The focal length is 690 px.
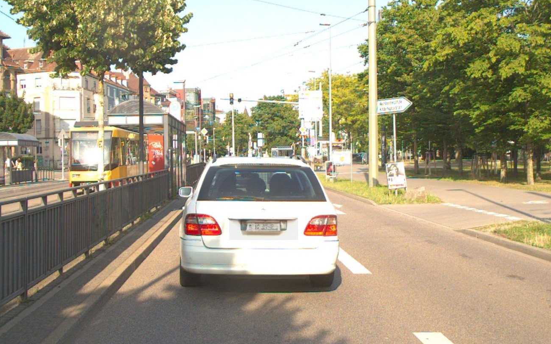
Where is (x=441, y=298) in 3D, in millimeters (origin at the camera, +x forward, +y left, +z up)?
(7318, -1742, -1266)

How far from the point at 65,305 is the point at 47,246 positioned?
980 mm

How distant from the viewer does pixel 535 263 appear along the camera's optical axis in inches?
394

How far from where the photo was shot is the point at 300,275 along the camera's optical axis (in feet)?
22.6

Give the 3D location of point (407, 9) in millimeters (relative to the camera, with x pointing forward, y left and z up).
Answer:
(39812, -7627, 8924)

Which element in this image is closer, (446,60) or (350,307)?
(350,307)

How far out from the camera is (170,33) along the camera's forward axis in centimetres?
1288

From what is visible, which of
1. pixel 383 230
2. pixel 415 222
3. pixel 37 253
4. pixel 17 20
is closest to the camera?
pixel 37 253

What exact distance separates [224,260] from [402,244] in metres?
5.82

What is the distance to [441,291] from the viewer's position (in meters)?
7.81

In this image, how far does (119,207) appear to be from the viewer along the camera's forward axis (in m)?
11.6

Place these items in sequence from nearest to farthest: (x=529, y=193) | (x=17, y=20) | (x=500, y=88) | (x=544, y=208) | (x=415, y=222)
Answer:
1. (x=17, y=20)
2. (x=415, y=222)
3. (x=544, y=208)
4. (x=529, y=193)
5. (x=500, y=88)

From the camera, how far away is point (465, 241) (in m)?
12.6

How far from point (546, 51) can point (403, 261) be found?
19.5 meters

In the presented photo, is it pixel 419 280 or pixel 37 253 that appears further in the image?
pixel 419 280

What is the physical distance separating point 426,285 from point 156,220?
7904 mm

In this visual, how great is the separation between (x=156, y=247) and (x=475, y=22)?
1980 centimetres

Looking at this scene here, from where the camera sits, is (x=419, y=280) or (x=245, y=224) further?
(x=419, y=280)

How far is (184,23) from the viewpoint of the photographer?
13.7 meters

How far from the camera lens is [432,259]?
406 inches

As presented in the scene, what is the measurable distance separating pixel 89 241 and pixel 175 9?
5879 mm

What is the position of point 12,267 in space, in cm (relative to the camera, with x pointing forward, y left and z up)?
(602, 234, -81)

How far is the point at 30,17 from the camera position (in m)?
12.0
